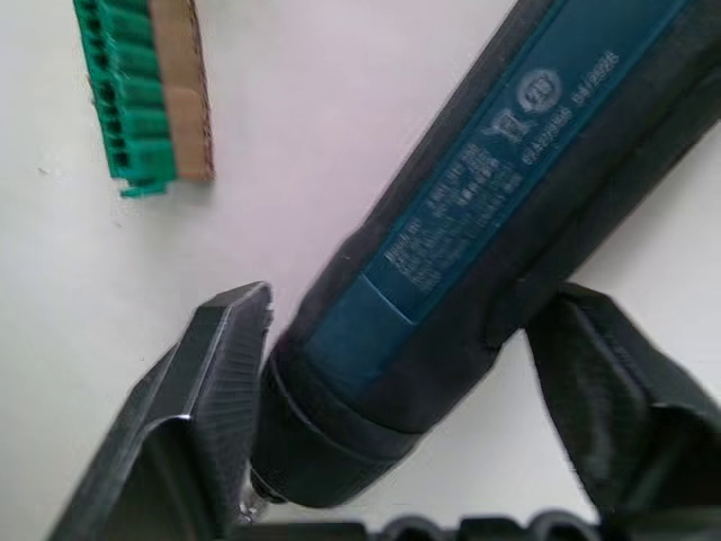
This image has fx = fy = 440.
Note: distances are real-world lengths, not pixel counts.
Euclidean distance the spot at pixel (x=617, y=337) to the spot at pixel (x=573, y=287) ... 1.6 centimeters
distance from camera to the spot at pixel (x=608, y=433) ... 6.7 centimeters
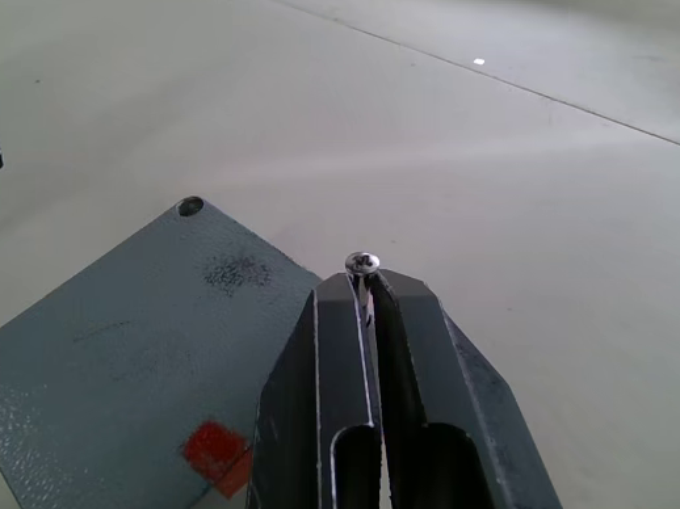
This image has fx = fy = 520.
Euclidean distance the spot at pixel (x=201, y=263) to the spot at pixel (x=574, y=125) ... 19.7 centimeters
distance from camera to the spot at pixel (x=278, y=263) ... 12.9 centimeters
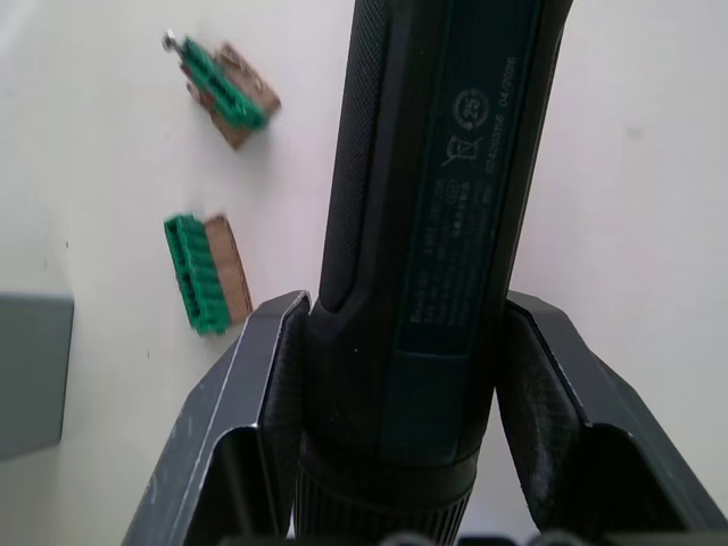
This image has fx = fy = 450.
Euclidean distance the spot at pixel (x=278, y=347) to the spot at pixel (x=488, y=400) ... 4.0 centimeters
distance from camera to the spot at pixel (x=524, y=372) ... 7.4 centimeters
